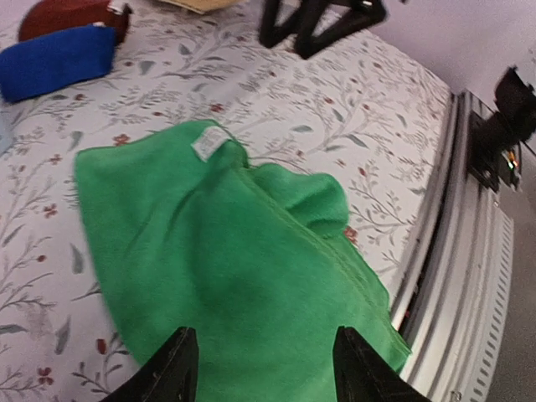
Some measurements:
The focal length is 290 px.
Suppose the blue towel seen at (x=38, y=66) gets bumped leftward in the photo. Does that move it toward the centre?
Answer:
No
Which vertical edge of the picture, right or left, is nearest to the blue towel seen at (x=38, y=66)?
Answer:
Left
